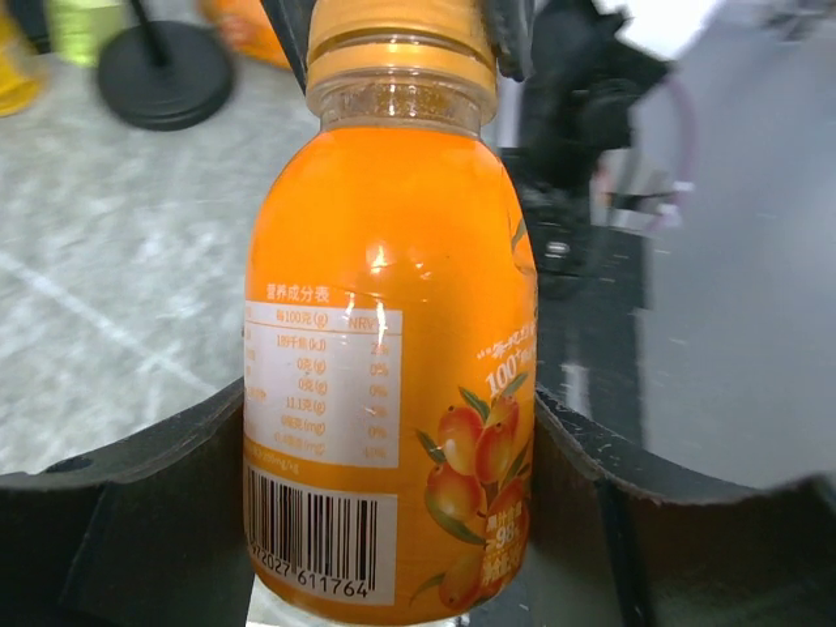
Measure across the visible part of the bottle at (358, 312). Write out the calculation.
Physical span ≈ 5.4 cm
Edges: (246, 312), (534, 312)
Apparent span = 534 − 246 = 288 px
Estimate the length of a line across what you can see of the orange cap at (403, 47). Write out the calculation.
Physical span ≈ 3.5 cm
Edges: (308, 47), (490, 47)
Apparent span = 490 − 308 = 182 px
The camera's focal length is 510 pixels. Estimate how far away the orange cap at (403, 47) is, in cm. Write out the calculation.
Depth = focal length × physical span ÷ apparent span = 510 × 3.5 ÷ 182 = 9.8 cm
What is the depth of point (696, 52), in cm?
51.5
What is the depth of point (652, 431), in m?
0.346
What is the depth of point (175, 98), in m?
0.407
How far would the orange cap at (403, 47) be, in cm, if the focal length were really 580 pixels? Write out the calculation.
Depth = focal length × physical span ÷ apparent span = 580 × 3.5 ÷ 182 = 11.2 cm
